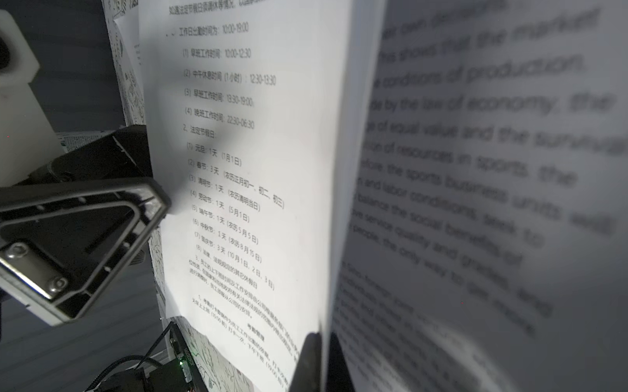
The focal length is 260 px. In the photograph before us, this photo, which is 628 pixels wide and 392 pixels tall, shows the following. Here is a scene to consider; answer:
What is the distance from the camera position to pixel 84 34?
1.695ft

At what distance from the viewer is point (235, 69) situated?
11.1 cm

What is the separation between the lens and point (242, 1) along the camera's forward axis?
0.10 meters

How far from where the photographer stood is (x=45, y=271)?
127 millimetres

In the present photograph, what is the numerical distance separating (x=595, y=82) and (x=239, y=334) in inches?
7.12

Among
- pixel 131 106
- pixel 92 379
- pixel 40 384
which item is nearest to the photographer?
pixel 131 106

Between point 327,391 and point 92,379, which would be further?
point 92,379

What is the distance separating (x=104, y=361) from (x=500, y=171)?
98.7cm

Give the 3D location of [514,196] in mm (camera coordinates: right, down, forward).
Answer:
(44, 0, 56)

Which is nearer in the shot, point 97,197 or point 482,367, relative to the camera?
point 482,367

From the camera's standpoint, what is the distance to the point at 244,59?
106mm

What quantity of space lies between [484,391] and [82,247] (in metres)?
0.18

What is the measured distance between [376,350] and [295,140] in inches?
3.21

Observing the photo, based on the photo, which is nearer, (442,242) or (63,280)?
(442,242)

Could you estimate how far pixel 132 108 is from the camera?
1.520 feet

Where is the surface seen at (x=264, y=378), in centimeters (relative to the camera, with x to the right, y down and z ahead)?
(-2.9, 10.3, 15.8)

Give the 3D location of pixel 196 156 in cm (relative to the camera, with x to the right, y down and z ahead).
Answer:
(-6.4, -2.0, 14.7)

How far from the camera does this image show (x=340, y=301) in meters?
0.11

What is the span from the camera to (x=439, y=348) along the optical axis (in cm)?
8.0

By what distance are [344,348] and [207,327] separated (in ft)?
0.40

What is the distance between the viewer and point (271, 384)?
0.15 metres

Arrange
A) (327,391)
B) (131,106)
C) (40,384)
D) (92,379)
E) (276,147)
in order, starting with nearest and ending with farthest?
1. (327,391)
2. (276,147)
3. (131,106)
4. (40,384)
5. (92,379)

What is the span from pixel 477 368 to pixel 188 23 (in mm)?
168
